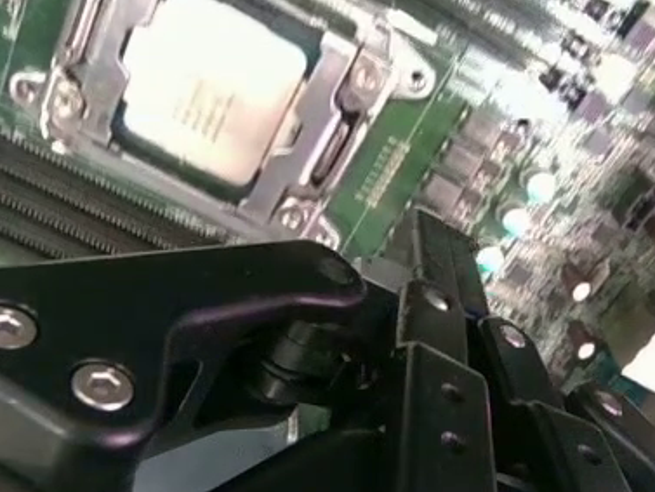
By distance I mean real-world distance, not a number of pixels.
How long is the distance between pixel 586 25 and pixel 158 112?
0.384 feet

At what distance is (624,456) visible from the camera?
0.104 meters

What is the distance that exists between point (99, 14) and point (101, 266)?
12.1 centimetres

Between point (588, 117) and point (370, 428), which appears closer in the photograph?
point (370, 428)

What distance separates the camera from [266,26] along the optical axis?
18.4 cm

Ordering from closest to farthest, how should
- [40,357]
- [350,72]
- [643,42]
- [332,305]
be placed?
[40,357], [332,305], [643,42], [350,72]

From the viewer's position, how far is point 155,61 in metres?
0.190

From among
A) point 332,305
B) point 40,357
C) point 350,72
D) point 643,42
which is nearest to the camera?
point 40,357

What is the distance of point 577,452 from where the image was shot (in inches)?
3.54

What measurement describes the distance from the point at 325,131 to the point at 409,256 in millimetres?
62

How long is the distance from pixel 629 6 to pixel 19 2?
16.0cm

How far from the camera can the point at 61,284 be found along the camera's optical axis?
8.4 cm

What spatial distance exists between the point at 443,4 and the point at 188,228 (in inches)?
3.96

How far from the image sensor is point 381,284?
0.127 meters

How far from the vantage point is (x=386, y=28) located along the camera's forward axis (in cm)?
18.6

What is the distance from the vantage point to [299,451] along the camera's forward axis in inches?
3.20

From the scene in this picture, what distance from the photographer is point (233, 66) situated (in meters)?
0.188

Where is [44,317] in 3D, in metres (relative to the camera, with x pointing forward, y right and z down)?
(0.078, -0.031, 0.008)

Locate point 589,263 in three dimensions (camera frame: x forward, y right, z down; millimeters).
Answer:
(211, 83, 5)

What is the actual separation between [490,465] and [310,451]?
0.072 ft

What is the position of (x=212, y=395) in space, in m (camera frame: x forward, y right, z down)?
(0.106, -0.017, 0.023)

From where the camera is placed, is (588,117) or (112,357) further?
(588,117)
